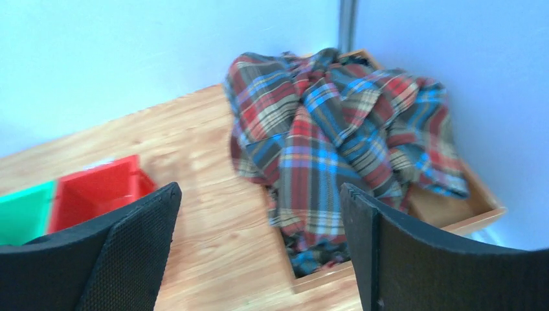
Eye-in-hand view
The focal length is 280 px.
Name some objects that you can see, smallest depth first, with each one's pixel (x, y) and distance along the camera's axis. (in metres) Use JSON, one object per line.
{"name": "plaid cloth", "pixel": [304, 128], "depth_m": 0.290}
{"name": "shallow wooden tray", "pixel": [458, 217], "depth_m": 0.333}
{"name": "red plastic bin", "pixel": [81, 197], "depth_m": 0.418}
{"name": "green plastic bin", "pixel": [24, 214], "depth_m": 0.423}

